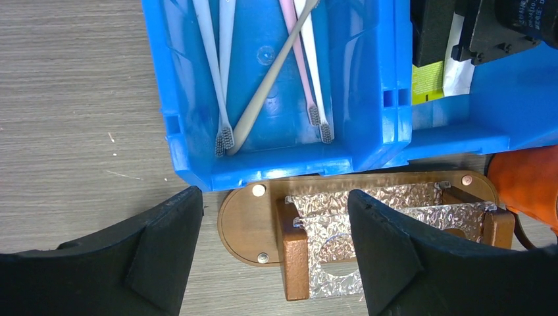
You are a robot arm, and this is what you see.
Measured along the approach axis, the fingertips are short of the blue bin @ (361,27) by 12.6 cm.
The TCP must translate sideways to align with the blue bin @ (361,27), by 6.3 cm right.
